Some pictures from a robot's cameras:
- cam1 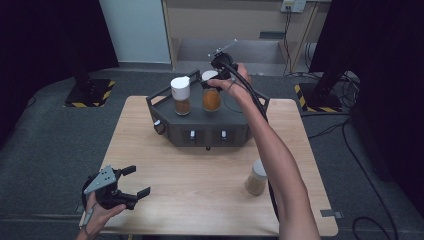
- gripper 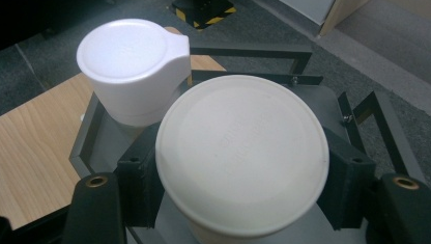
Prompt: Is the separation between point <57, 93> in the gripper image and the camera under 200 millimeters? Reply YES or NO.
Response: NO

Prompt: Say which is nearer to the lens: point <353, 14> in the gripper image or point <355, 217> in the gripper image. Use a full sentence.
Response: Comparing how far point <353, 14> in the gripper image and point <355, 217> in the gripper image are from the camera, the nearer is point <355, 217> in the gripper image.

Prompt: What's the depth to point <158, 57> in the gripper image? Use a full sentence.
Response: The z-distance from the camera to point <158, 57> in the gripper image is 160 millimeters.

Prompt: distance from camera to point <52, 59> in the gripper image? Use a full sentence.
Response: Along the camera's viewing axis, point <52, 59> in the gripper image is 1312 millimeters out.

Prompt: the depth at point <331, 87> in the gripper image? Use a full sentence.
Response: The distance from the camera to point <331, 87> in the gripper image is 1377 millimeters.

